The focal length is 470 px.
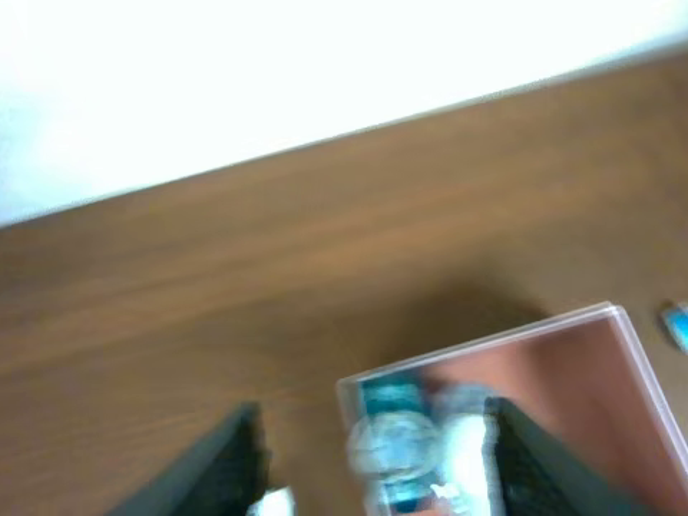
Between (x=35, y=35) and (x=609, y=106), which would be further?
(x=609, y=106)

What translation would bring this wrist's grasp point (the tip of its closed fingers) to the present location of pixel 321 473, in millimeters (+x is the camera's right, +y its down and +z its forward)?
(-24, 141, 284)

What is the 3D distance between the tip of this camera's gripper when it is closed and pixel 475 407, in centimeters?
20.8

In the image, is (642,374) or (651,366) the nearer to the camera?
(642,374)

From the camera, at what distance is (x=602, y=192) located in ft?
1.41

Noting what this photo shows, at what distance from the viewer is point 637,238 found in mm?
410

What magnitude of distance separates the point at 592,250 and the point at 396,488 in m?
0.29

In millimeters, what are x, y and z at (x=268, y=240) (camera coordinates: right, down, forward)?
(-71, -17, 454)

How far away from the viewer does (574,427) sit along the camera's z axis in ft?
1.20

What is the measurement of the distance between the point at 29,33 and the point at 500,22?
13.93 inches

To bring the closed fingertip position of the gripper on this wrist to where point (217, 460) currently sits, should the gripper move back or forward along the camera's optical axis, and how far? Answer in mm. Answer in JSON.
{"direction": "back", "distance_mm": 25}

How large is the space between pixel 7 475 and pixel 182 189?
0.29 metres

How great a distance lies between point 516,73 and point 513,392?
1.030ft

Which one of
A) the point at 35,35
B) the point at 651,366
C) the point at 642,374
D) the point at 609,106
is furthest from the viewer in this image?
the point at 609,106

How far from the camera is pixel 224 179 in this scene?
485mm

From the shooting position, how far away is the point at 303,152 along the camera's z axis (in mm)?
485

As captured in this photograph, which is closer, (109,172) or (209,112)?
(209,112)

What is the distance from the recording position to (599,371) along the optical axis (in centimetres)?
35.8

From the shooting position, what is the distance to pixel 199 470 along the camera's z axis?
0.07 meters

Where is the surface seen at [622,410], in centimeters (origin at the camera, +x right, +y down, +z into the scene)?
(21.1, 11.6, 33.5)

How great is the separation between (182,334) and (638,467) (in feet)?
1.29

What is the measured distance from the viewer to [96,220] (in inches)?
19.20

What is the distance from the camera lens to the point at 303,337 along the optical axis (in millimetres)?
418

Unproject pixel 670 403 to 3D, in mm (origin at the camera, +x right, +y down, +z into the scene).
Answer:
(269, 120, 361)

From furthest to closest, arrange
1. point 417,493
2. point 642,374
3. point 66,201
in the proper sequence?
point 66,201 → point 642,374 → point 417,493

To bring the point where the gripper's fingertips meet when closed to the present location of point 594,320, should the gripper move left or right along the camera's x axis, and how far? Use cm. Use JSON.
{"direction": "right", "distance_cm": 18.4}

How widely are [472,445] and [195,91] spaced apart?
1.113 ft
